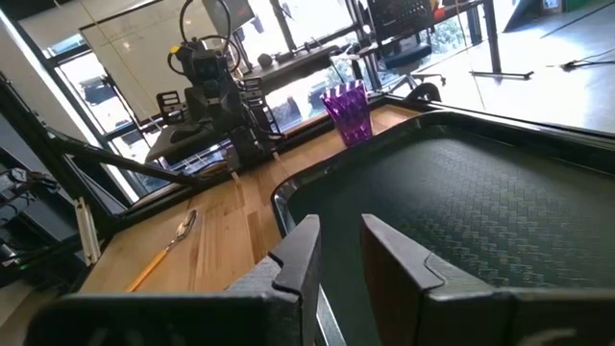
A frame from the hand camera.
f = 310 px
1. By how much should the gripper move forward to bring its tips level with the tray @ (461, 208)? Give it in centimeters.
22.6
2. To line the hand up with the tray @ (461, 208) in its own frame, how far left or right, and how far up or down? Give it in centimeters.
right: 16.0, then down: 10.7
